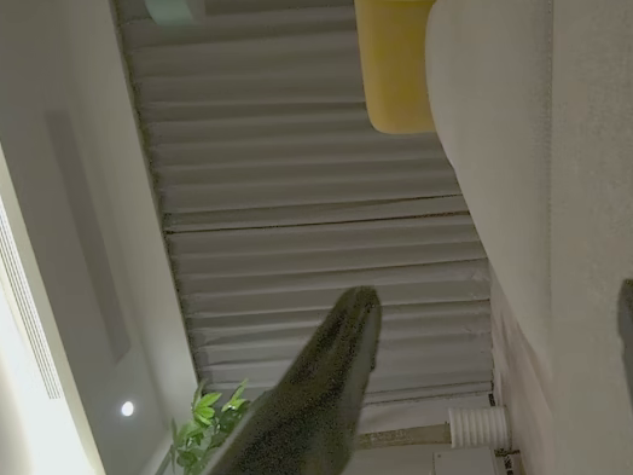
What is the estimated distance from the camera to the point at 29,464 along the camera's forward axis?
3286mm

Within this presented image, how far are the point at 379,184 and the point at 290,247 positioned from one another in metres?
0.719

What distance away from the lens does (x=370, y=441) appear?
3685mm

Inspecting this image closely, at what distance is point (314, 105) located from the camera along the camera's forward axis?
12.561 ft

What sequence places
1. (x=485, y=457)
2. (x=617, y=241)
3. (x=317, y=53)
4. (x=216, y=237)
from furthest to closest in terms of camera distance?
(x=216, y=237)
(x=317, y=53)
(x=485, y=457)
(x=617, y=241)

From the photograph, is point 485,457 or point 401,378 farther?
point 401,378

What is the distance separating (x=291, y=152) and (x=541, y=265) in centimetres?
339.1

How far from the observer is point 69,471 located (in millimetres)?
3520

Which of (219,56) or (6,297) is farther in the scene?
(219,56)

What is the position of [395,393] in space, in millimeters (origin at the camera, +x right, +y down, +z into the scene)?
(553, 1127, 4298)

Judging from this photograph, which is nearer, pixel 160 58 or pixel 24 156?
pixel 24 156

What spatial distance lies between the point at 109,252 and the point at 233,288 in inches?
29.38

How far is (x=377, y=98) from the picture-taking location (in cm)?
291.5

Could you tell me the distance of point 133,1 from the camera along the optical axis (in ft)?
12.576

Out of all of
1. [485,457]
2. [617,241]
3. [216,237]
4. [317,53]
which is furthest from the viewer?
[216,237]

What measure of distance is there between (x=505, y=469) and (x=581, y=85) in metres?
3.287

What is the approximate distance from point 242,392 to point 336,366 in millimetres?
4021

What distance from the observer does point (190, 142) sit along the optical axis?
401.2 cm

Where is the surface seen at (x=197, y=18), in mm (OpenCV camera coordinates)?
(-581, -1120, 3378)

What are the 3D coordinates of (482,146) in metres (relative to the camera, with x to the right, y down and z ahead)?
(0.227, -0.128, 0.816)

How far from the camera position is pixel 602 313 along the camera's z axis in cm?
25.8

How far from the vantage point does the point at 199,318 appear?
4.342 metres

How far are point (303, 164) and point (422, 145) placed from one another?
750mm
